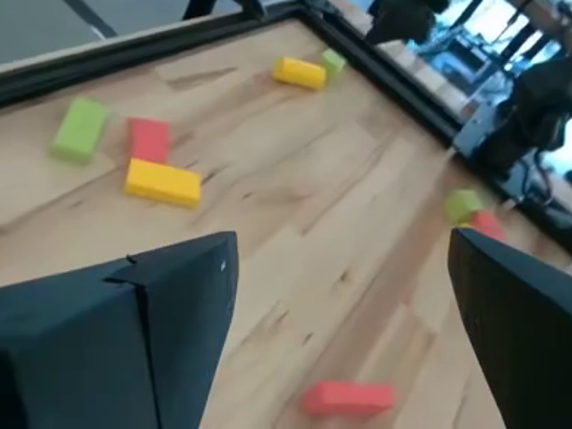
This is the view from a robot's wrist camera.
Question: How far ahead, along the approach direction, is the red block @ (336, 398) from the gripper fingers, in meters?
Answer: 0.163

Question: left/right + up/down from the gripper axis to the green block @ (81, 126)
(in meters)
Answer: 0.194 to the left, 0.047 down

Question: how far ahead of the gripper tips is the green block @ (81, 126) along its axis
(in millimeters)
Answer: 288

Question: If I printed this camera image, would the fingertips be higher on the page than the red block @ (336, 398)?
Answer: yes

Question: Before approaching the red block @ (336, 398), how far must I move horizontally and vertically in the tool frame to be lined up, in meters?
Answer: 0.014 to the right, 0.211 down

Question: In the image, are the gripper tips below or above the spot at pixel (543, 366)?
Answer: above

